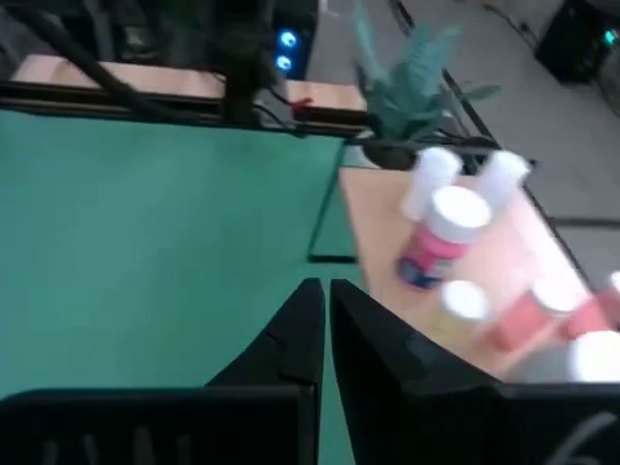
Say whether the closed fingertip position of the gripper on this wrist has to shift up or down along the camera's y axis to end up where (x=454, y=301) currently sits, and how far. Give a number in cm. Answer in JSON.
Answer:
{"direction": "down", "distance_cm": 2.2}

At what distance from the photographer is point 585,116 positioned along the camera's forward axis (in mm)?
2764

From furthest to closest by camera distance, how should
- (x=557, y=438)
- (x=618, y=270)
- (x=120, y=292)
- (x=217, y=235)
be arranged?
(x=618, y=270)
(x=217, y=235)
(x=120, y=292)
(x=557, y=438)

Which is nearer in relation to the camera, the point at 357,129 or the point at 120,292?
the point at 120,292

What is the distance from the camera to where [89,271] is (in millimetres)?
443

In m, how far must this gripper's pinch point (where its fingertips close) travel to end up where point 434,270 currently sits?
0.210

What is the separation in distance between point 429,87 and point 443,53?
0.051 meters

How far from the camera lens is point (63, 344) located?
1.275ft

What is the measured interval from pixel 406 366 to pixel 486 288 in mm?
303

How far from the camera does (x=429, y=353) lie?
0.069 metres

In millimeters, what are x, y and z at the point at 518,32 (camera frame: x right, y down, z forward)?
(1751, -1678, 3552)

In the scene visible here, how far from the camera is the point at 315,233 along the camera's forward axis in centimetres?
53.7

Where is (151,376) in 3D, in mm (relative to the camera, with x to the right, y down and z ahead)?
(-148, 134, 387)

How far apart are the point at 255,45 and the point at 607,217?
219.3 centimetres

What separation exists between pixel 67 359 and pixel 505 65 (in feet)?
11.317

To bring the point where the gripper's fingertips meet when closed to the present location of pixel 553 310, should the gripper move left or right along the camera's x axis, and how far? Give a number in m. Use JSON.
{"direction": "right", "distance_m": 0.140}

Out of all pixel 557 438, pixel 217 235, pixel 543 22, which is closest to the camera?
pixel 557 438

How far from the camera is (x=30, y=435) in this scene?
0.109 ft

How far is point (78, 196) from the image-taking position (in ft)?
1.652

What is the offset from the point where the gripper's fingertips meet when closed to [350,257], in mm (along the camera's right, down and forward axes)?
(43, 13, 416)

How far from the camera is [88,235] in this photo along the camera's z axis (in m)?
0.471

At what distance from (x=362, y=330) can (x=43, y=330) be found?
42.1 cm

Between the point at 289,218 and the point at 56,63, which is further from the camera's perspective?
the point at 56,63

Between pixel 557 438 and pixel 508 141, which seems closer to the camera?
pixel 557 438

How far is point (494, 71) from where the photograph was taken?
117.72 inches

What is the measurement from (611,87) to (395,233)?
11.541ft

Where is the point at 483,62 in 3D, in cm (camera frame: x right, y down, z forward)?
(125.5, -123.0, 306.0)
